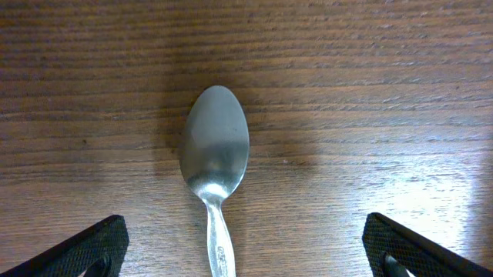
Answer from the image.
Q1. Is the spoon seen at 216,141 found on the right side of the jaws from the camera's view? Reply YES or NO.
A1. NO

Q2. On which side, left or right, of the fingers is the shiny steel cutlery handle seen at 219,246?
A2. left

Q3. In the wrist-mounted camera's frame, is an up or a down shift needed to point at the spoon?
A3. up

Q4. So how far away from us is the shiny steel cutlery handle seen at 219,246 in this picture?
A4. 112 mm

